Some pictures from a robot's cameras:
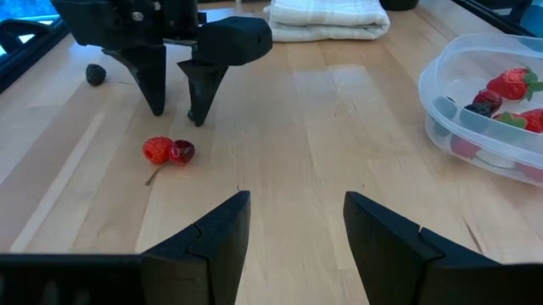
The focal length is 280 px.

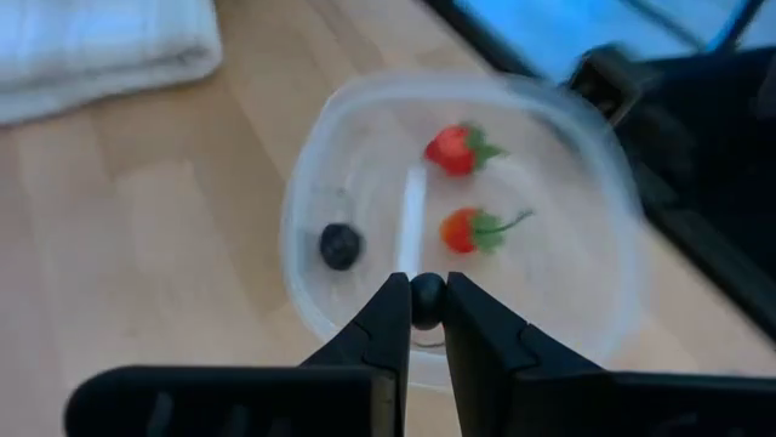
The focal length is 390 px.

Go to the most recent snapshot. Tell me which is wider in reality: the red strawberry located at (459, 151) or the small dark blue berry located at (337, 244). red strawberry
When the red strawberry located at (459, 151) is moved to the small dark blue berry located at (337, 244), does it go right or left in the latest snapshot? left
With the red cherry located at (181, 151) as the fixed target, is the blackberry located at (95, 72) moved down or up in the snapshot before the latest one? down
